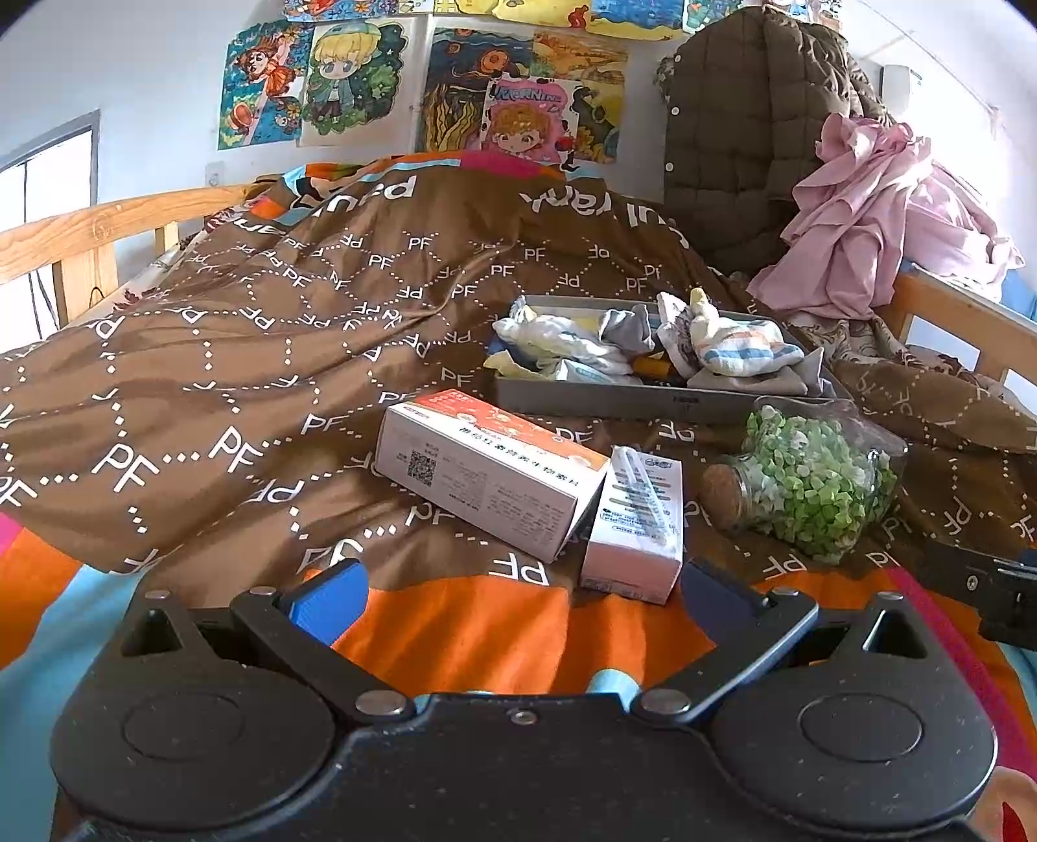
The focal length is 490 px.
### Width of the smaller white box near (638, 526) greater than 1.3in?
yes

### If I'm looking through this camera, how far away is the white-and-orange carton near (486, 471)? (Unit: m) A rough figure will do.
It's 0.27m away.

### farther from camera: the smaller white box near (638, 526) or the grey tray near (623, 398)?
Looks like the grey tray.

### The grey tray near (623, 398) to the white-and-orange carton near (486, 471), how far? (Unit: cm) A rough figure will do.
They're about 19cm apart.

